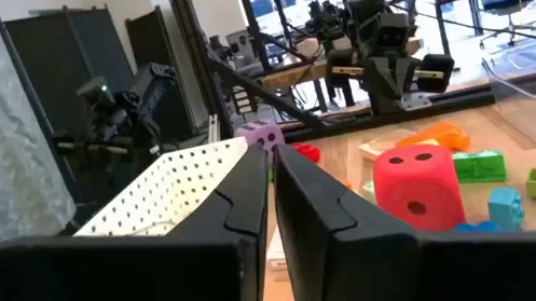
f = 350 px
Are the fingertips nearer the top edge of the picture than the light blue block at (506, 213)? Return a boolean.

true

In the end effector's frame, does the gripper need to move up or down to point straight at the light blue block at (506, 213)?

down

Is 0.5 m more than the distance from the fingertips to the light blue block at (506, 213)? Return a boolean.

true

